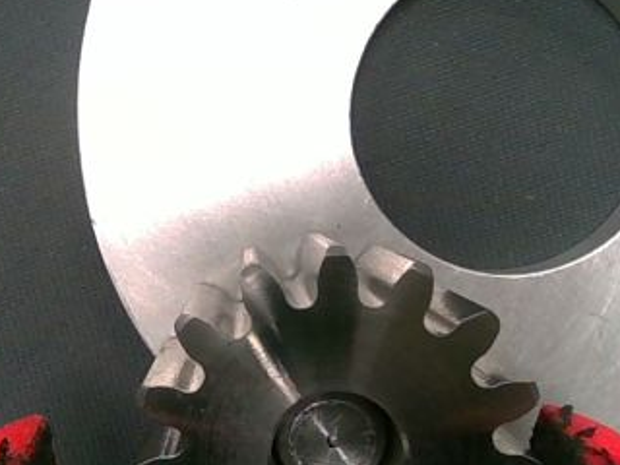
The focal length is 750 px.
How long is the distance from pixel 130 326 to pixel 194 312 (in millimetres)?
39

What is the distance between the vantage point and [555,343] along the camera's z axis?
126 mm

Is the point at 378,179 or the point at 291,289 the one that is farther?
the point at 378,179

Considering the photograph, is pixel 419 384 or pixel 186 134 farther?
pixel 186 134

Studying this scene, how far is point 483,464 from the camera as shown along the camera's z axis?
3.60 inches

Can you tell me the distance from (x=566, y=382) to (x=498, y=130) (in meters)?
0.04

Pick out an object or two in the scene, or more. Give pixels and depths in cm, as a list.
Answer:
- round steel plate (221, 80): 11.7 cm
- larger gear (338, 456): 9.1 cm

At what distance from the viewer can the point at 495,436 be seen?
93 mm

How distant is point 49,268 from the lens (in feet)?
0.40

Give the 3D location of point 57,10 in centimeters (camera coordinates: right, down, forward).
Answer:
(-4.2, -3.7, 12.1)

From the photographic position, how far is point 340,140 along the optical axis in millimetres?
120

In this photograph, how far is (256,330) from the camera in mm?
86

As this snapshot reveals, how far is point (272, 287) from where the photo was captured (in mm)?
88

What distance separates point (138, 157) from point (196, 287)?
2.3cm

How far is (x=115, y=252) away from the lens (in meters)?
0.12

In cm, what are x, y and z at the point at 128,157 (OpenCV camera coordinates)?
(-2.9, -1.2, 11.7)

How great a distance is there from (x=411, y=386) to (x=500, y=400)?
0.038ft
